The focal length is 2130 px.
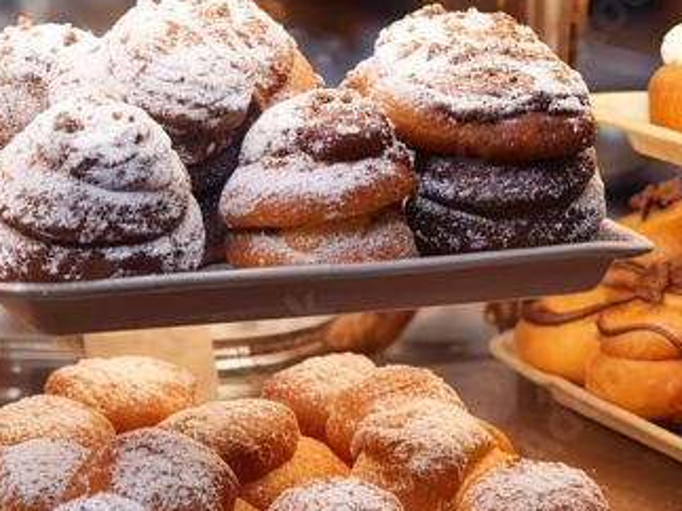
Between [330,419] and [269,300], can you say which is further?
[330,419]

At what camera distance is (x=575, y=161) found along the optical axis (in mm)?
2088

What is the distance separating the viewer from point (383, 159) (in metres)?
2.00

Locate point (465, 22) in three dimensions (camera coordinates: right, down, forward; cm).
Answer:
(13, -24, 217)

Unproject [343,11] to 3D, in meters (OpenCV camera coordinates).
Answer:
(0.00, -0.40, 3.54)

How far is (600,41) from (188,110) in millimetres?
1107

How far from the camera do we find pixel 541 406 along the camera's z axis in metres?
2.77

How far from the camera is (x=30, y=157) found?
191cm

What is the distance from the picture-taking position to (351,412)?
7.80ft

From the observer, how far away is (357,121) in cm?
202

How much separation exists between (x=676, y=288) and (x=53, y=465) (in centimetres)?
96

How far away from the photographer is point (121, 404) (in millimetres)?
2339

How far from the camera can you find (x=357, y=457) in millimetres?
2270

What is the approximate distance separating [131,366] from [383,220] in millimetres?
501

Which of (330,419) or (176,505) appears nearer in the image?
(176,505)

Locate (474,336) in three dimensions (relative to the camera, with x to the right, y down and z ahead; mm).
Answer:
(192, 117, 3070)

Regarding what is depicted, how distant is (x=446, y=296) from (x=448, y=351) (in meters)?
0.99

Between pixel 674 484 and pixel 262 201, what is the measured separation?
0.78m

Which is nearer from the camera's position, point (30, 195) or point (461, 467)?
point (30, 195)

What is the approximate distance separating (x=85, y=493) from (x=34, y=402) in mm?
233

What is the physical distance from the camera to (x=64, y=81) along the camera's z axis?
2042 mm
